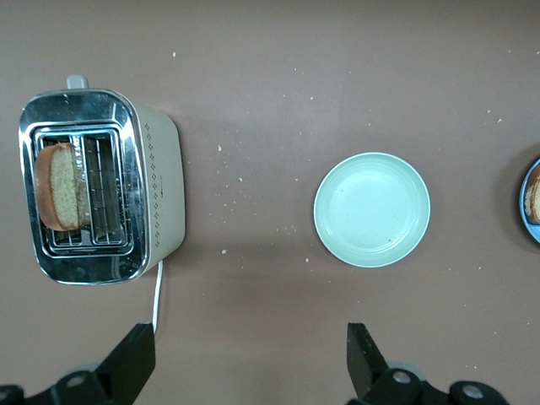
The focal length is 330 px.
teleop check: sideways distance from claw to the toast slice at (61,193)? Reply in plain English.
Seen from the wrist camera, the toast slice at (61,193) is offset from the fingertips by 234 mm left.
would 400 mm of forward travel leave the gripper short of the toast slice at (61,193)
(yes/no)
no
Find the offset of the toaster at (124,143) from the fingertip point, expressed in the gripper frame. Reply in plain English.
In gripper coordinates, the offset from the fingertips to the toaster is 171 mm left, 118 mm up and 244 mm forward.
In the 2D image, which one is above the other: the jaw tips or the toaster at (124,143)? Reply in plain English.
The toaster at (124,143) appears above the jaw tips in the 2D image.
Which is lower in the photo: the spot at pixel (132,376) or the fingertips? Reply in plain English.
In the photo, the spot at pixel (132,376) appears lower than the fingertips.
